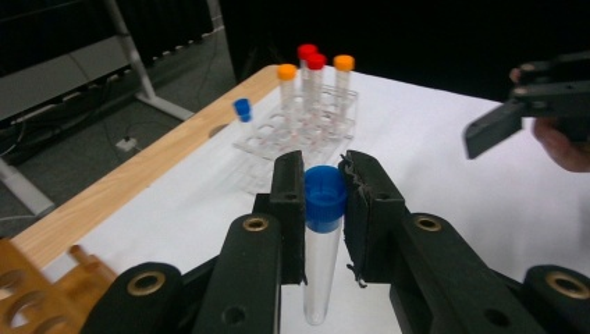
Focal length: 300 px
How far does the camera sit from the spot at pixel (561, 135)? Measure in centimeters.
17.8 cm
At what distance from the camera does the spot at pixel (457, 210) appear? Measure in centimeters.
32.8 cm
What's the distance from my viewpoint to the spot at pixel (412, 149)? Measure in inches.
16.0 in
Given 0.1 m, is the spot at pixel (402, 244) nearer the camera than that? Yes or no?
yes
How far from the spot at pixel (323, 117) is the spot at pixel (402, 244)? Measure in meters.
0.295 m
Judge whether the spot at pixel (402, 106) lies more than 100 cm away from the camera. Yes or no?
no
